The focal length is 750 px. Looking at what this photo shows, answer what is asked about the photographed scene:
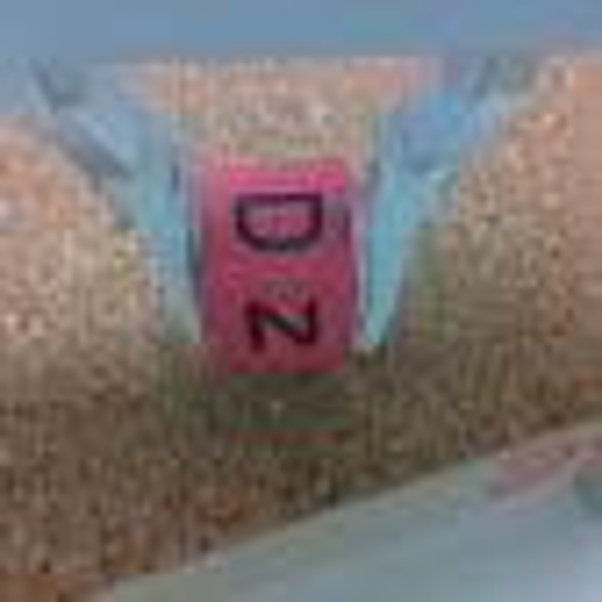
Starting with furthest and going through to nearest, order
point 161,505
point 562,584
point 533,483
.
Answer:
point 562,584, point 533,483, point 161,505

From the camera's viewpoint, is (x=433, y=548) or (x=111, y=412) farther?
(x=433, y=548)

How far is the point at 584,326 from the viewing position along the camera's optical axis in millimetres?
197

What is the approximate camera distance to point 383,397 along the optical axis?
188 mm

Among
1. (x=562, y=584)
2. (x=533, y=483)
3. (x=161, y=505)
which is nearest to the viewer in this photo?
(x=161, y=505)

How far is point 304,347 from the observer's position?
0.183m

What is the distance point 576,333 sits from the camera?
196 millimetres

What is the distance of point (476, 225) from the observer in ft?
0.708

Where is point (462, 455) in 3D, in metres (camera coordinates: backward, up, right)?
(-0.180, -0.037, 0.037)

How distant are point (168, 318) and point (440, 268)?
0.248 feet

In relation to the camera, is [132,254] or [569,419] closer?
[569,419]

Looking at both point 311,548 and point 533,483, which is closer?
point 311,548

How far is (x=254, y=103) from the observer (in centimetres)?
24.6

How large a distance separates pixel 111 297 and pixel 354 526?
8.9 centimetres

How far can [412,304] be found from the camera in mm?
202

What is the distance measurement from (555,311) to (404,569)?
121mm

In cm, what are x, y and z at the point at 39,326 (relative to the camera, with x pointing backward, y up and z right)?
(-20.3, -0.6, -7.2)

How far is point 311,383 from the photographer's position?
7.52 inches

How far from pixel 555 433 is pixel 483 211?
69 mm

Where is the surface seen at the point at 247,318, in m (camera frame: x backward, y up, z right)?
(-0.172, -0.004, -0.014)

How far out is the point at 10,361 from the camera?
7.77 inches

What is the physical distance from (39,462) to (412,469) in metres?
0.089

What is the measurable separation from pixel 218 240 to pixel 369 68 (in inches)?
4.60
